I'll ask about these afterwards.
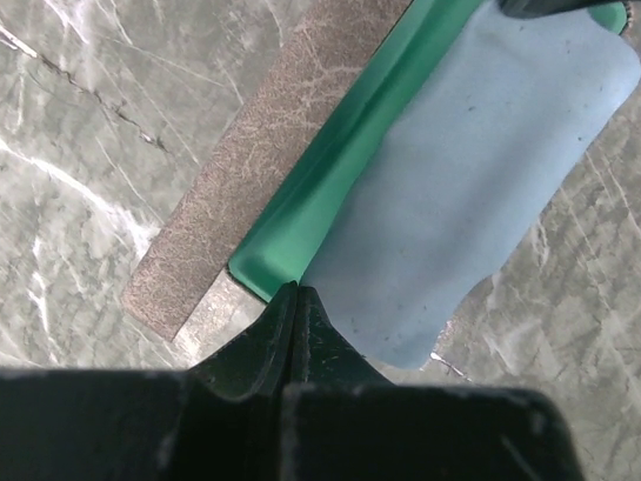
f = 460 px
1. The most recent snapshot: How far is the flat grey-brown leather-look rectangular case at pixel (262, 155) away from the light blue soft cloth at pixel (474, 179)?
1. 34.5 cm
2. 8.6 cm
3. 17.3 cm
2
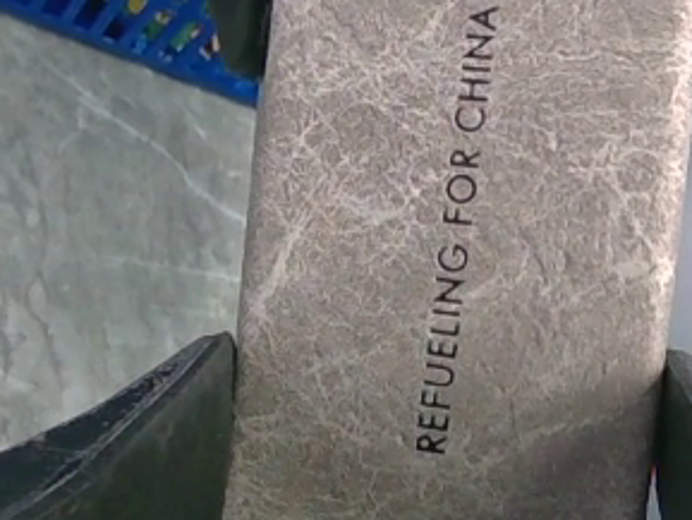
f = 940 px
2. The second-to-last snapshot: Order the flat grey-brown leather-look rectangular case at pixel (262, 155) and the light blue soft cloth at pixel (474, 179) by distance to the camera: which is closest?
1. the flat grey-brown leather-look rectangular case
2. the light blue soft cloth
1
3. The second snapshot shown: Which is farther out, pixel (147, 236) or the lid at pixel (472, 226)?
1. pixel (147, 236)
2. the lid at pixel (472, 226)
1
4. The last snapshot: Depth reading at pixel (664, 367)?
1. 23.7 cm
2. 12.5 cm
2
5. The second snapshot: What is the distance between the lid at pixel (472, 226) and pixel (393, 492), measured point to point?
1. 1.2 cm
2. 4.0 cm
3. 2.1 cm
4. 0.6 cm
2
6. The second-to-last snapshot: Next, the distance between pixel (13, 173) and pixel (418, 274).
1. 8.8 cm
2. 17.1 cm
2
